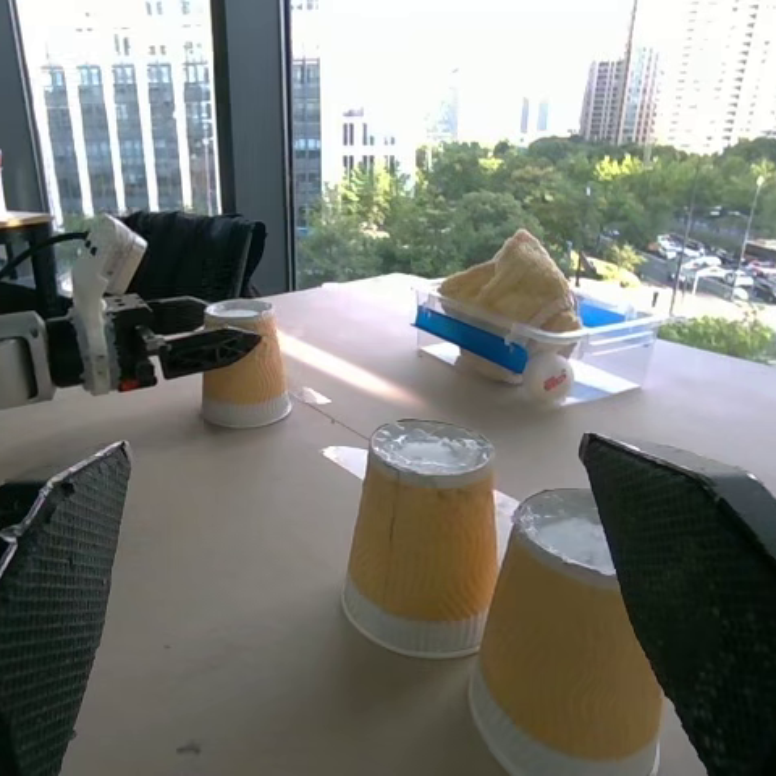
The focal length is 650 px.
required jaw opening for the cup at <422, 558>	0.060 meters
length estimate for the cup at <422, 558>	0.100 meters
